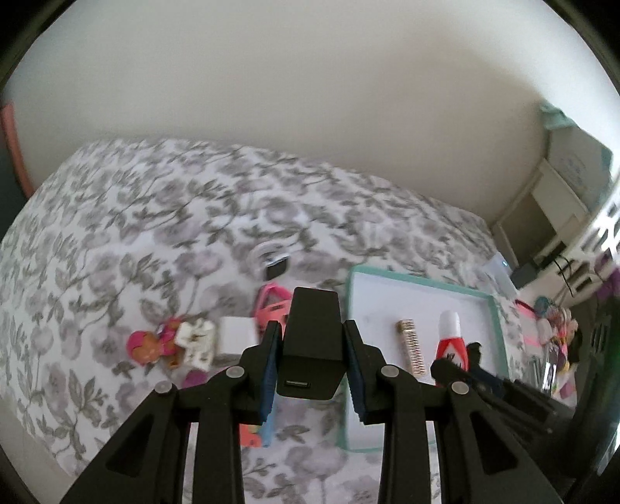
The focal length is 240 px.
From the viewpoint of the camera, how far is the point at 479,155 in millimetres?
440

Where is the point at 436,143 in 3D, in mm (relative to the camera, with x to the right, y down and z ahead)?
(299, -290, 448)

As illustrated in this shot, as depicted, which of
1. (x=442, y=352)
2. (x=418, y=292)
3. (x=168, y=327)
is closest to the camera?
(x=442, y=352)

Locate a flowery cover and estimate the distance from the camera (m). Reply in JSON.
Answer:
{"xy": [155, 217], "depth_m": 0.320}

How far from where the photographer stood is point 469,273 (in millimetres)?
395

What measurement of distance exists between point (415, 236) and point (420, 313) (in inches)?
6.20

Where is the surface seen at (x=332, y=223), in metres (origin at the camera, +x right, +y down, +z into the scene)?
(0.037, -0.069, 0.380)

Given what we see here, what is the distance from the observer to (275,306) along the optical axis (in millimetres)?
241

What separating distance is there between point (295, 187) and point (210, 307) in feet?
0.873

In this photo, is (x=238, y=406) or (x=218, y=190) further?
(x=218, y=190)

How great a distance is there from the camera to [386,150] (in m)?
0.485

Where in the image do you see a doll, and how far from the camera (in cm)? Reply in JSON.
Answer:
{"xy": [149, 343], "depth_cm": 19.5}

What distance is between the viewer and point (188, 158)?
0.420 m

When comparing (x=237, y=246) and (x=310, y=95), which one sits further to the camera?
(x=310, y=95)

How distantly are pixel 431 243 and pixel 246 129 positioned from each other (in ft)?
1.530

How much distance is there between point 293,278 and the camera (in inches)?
12.28

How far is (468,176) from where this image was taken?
492 mm

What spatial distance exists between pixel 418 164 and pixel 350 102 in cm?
22.2

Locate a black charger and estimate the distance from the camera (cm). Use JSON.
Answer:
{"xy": [310, 349], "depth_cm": 9.5}

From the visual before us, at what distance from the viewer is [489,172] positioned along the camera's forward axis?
1.533 feet
